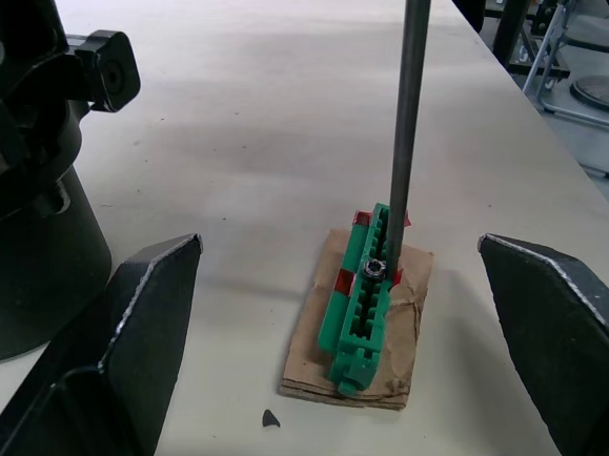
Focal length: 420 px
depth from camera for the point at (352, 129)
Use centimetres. 17.0 centimetres
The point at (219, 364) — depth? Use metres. 0.093 metres
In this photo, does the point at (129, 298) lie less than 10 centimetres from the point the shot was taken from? yes
